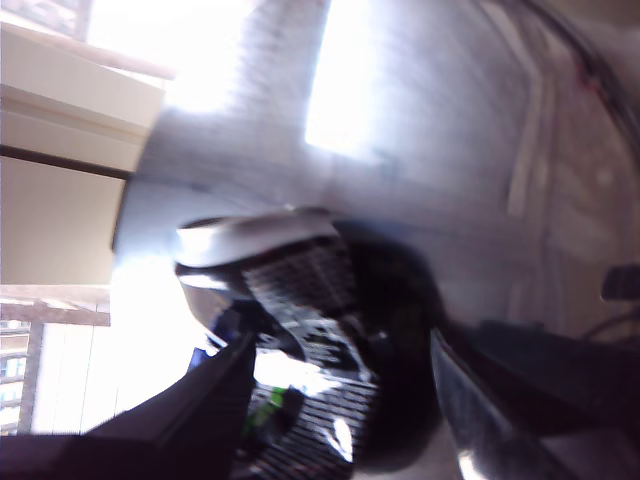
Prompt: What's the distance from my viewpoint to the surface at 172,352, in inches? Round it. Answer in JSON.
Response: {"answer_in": 10}

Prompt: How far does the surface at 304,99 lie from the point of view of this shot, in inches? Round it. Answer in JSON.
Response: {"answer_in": 8}

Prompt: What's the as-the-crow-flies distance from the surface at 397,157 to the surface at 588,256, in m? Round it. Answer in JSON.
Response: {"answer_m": 0.08}

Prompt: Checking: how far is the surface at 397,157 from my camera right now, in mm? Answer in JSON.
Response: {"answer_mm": 175}

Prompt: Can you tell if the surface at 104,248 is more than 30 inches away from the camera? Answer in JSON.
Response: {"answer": false}

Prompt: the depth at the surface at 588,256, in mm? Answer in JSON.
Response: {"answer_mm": 132}

